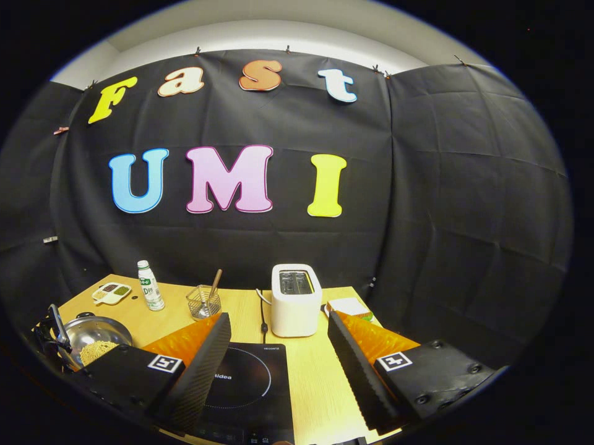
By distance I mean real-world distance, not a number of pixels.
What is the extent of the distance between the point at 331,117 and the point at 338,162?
273 millimetres

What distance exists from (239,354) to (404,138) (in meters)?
1.208

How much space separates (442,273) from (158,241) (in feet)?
4.133

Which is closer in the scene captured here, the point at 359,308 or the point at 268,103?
the point at 359,308

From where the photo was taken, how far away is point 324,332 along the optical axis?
0.479m

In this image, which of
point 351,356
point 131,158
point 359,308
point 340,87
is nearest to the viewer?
point 351,356

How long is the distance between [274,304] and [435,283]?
0.707 m

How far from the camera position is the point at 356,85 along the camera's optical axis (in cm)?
83.8

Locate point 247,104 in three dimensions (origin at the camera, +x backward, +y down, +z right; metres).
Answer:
(-0.732, -0.614, -0.207)

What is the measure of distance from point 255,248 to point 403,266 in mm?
712

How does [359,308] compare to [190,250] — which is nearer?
[359,308]

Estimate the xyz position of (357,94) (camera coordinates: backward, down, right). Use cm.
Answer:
(-84.5, -80.6, 35.6)

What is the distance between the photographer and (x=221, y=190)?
0.767 meters

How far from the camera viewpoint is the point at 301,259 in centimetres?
89.6

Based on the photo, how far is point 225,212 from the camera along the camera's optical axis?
0.788m

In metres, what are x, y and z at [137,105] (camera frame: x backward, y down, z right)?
(-0.566, -0.690, -0.773)

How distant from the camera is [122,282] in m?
0.600

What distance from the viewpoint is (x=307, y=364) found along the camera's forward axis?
1.155 ft

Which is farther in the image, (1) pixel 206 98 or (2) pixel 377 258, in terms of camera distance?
(2) pixel 377 258

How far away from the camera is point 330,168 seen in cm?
85.7

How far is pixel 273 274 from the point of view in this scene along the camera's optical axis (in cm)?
55.6

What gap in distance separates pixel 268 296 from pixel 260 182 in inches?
20.40

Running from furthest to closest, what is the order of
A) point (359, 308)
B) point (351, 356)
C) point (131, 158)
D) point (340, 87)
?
1. point (340, 87)
2. point (131, 158)
3. point (359, 308)
4. point (351, 356)
